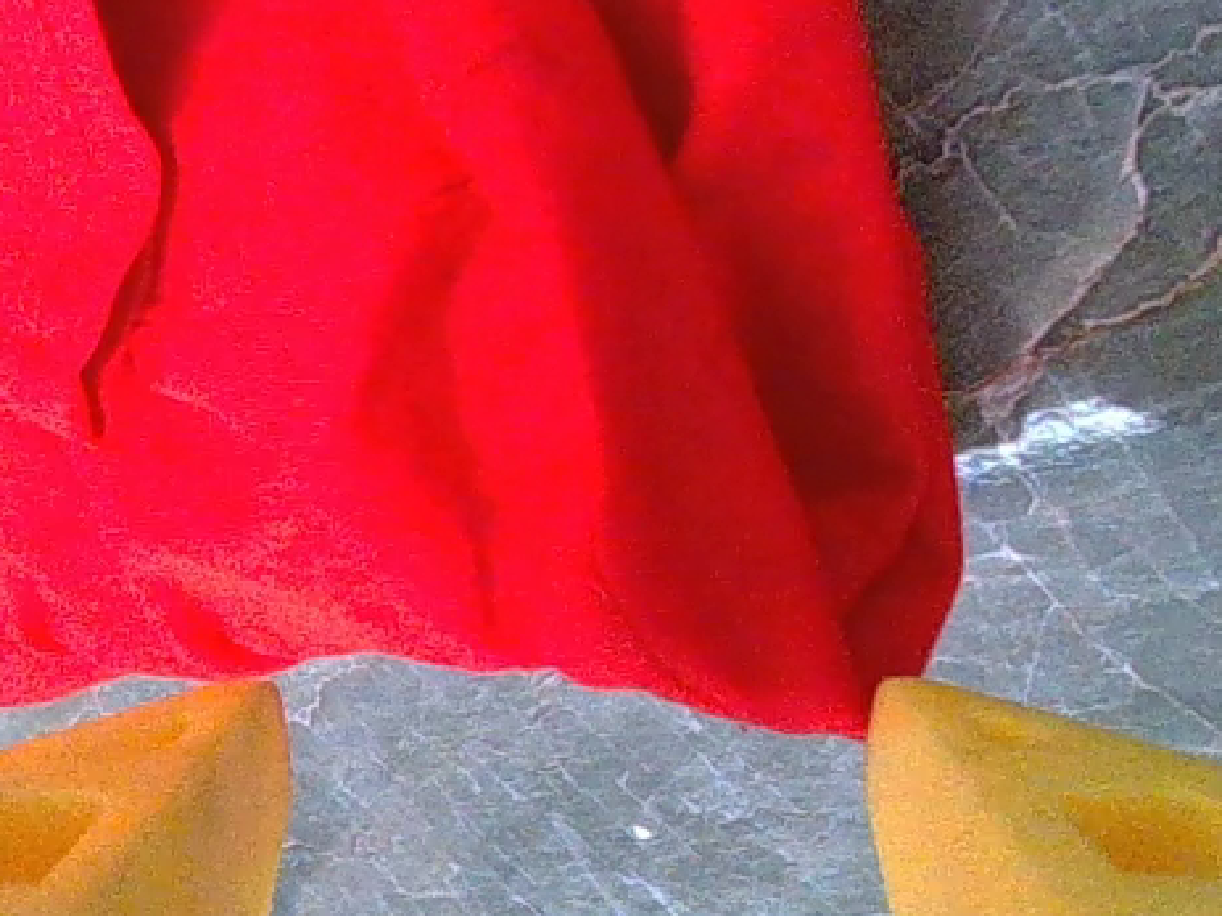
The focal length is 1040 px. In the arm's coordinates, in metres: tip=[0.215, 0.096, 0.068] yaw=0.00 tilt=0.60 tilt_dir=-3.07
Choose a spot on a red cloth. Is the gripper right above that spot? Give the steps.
Red cloth: pixel (360, 389)
Where the gripper would land: (635, 659)
Gap right in the image ≈ -0.042 m
Gap up in the image ≈ 0.013 m
Image right, in the arm's axes = (cos(yaw), sin(yaw)) = (cos(0.00), sin(0.00)) = (1.000, 0.000)
Image up, in the arm's axes = (-sin(yaw), cos(yaw)) = (0.000, 1.000)
Move = gap right × image right + gap up × image up = -0.042 × (1.000, 0.000) + 0.013 × (0.000, 1.000) = (-0.042, 0.013) m
Target = tip + move = (0.215, 0.096) + (-0.042, 0.013) = (0.173, 0.109) m
Distance to move = √((-0.042)² + 0.013²) = 0.044 m
Lined up (within 0.02 m)? 0.044 ≥ 0.02, so no
